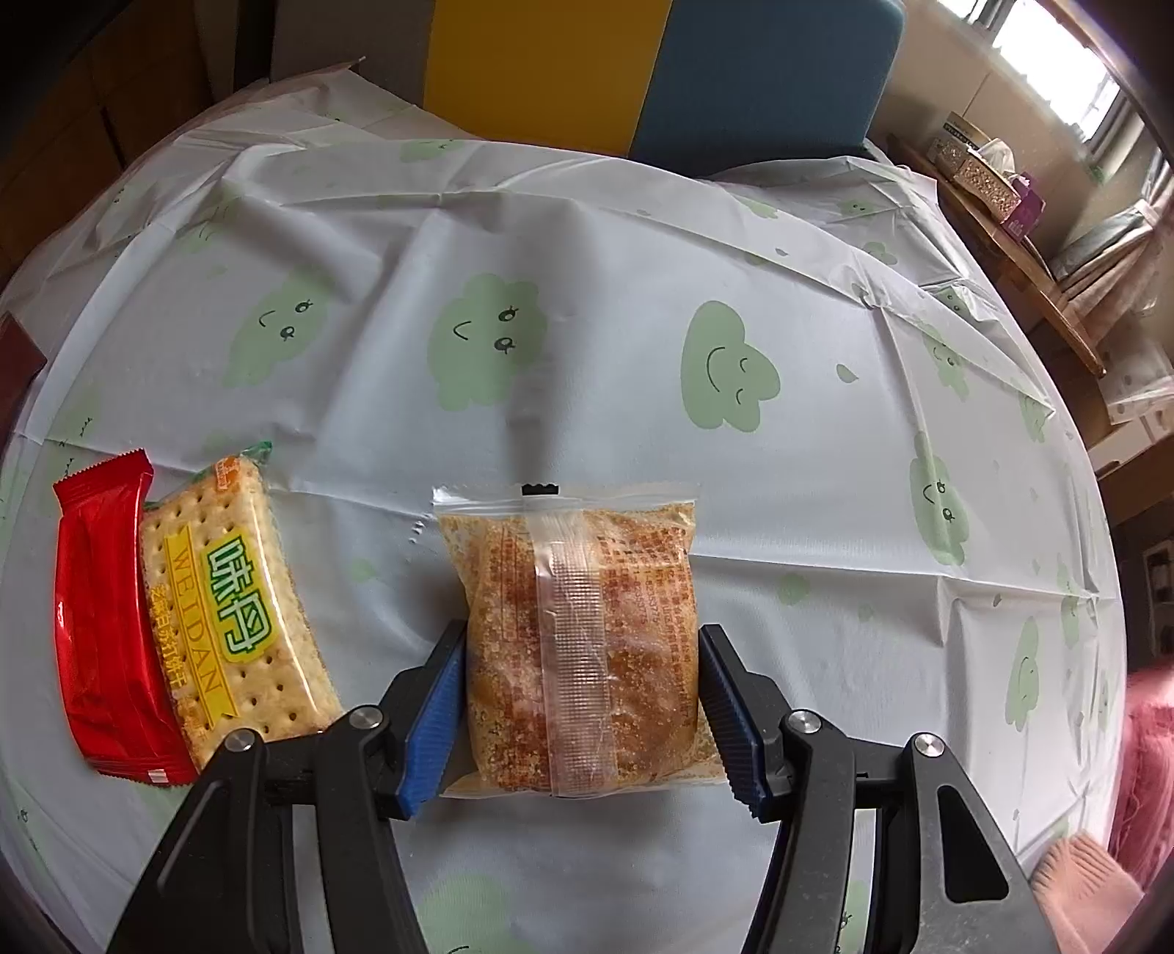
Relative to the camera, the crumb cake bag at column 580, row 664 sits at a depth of 10cm.
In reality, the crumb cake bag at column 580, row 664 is 5cm wide.
